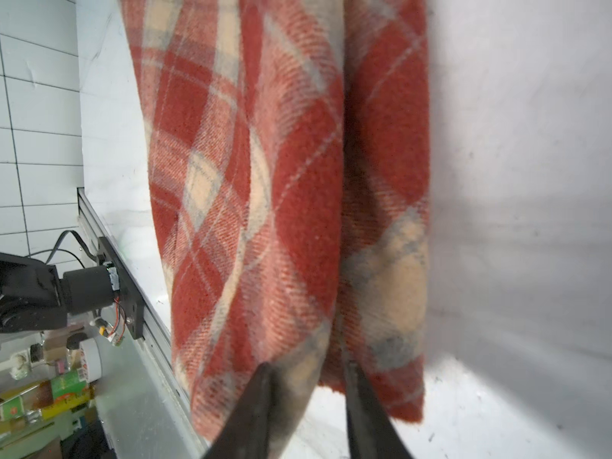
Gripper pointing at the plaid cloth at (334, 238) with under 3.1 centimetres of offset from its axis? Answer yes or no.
No.
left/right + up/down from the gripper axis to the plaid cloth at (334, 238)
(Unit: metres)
Right by 0.007 metres, then up by 0.049 metres.
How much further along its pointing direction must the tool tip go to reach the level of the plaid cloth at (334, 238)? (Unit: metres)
0.009 metres.
